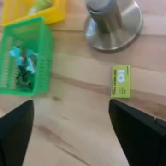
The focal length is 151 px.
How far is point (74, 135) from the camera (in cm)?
27.1
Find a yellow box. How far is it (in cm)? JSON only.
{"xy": [120, 81], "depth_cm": 23.3}
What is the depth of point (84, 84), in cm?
27.8
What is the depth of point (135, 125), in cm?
7.5
